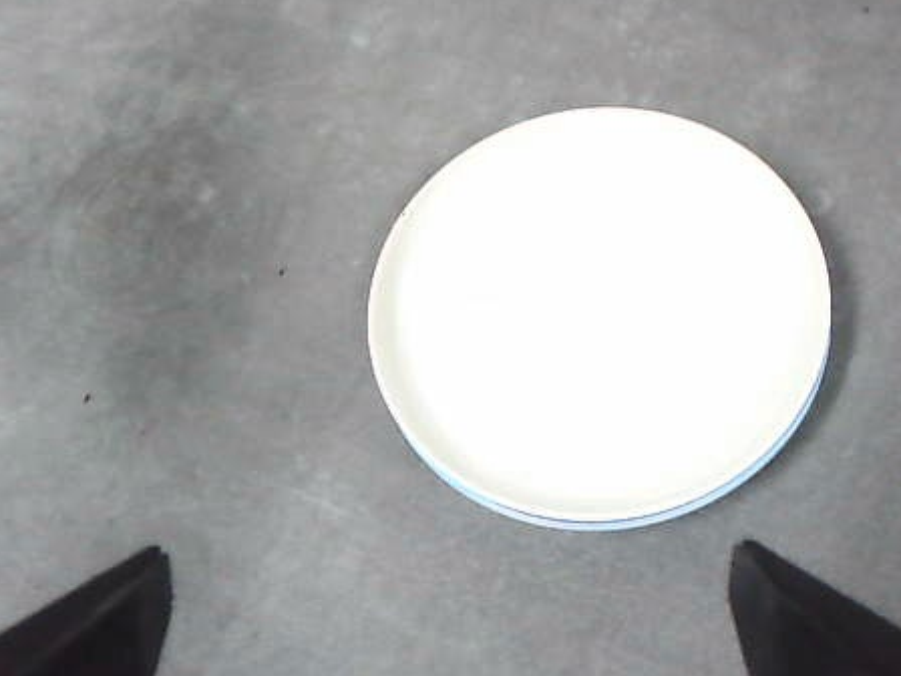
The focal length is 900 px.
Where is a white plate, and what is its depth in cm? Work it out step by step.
Location: (602, 306)
Edges: (369, 317), (829, 317)
Size in the image = 829 − 369 = 460 px
Real size ≈ 21.0 cm
Distance = focal length × real size / size in the image = 900 × 21.0 / 460 = 41.1 cm
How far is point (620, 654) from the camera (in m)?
0.364
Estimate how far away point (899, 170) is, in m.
0.434
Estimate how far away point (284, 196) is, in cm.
51.2
